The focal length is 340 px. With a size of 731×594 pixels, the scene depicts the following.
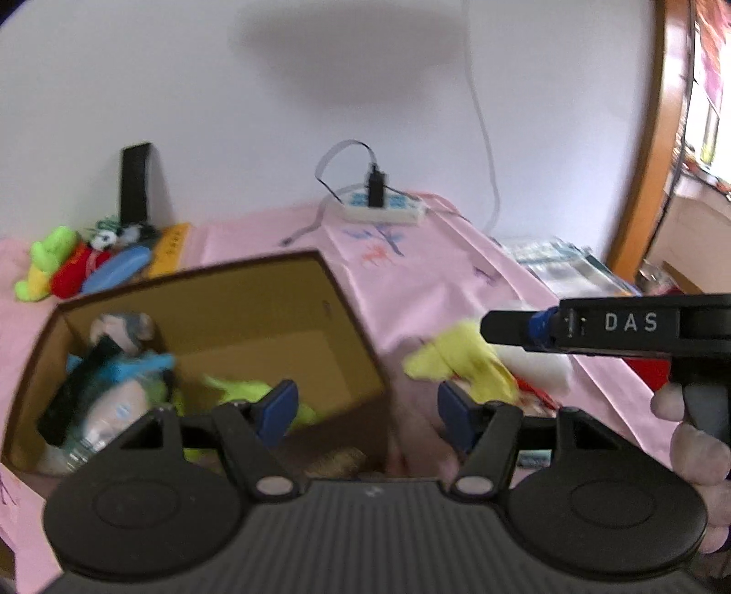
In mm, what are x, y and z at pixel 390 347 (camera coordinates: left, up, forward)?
(-16, -49, 387)

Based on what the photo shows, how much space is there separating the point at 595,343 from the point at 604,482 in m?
0.06

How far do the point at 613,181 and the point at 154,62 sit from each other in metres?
1.46

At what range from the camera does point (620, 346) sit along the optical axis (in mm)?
94

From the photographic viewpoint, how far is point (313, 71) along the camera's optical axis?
0.54 metres

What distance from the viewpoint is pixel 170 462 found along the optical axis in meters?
0.06

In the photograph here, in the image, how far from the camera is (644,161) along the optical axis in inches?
37.25

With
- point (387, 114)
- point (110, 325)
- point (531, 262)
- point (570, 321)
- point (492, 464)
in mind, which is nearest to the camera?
point (492, 464)

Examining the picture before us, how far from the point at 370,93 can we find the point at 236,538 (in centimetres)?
73.7

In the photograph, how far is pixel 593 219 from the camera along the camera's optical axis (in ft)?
3.55

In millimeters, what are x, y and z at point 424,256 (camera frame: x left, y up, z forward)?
(-82, 83, 575)

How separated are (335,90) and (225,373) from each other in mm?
563

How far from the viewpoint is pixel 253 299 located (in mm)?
346

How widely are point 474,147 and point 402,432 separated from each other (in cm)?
73.2

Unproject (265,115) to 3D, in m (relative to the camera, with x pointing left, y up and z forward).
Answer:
(0.217, 0.368, 0.563)

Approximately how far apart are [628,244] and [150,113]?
5.617 ft

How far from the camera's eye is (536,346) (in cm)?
14.6

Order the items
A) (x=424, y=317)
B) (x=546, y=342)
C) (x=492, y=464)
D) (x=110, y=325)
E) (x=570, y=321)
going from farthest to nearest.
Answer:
1. (x=424, y=317)
2. (x=110, y=325)
3. (x=546, y=342)
4. (x=570, y=321)
5. (x=492, y=464)

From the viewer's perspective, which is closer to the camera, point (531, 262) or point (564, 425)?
point (564, 425)

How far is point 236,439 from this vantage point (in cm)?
7.6

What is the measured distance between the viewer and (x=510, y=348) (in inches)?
12.84

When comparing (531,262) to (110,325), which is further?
(531,262)

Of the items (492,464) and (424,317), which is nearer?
(492,464)
